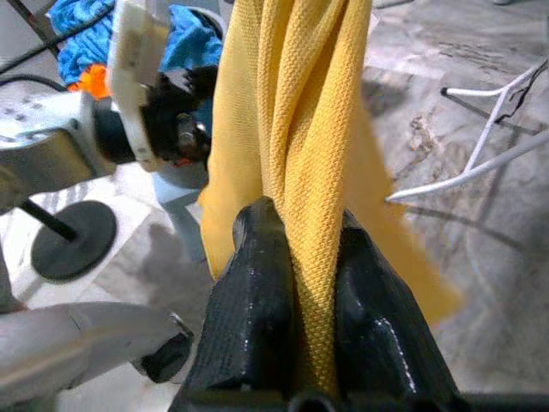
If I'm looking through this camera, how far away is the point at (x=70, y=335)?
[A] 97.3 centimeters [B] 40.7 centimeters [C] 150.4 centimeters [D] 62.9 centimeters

[B] 40.7 centimeters

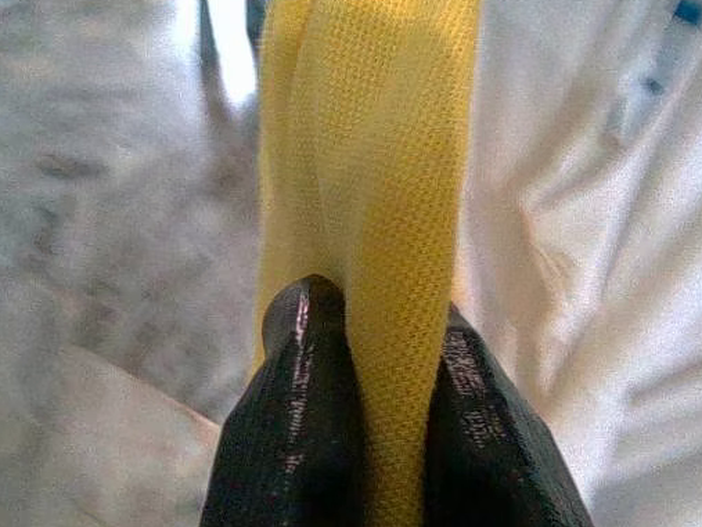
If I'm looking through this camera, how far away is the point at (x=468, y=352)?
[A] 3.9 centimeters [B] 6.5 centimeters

[B] 6.5 centimeters

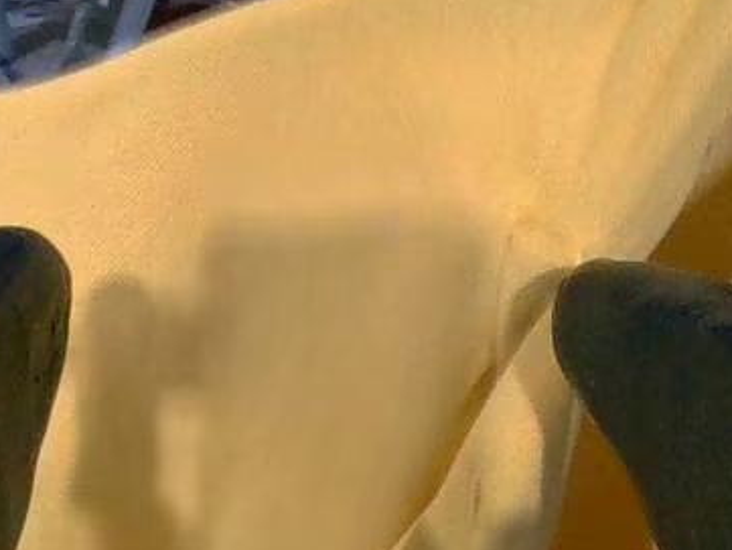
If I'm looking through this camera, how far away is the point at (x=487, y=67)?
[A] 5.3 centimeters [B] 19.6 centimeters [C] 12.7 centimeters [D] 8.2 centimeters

[C] 12.7 centimeters

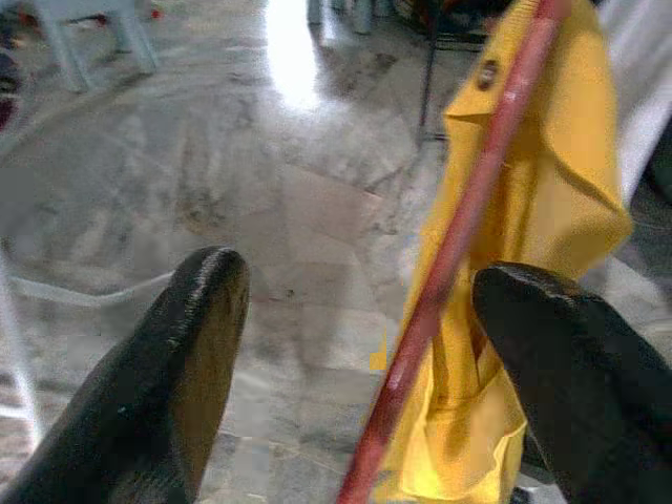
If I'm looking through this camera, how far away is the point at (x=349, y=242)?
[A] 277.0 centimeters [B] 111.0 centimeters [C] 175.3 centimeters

[B] 111.0 centimeters

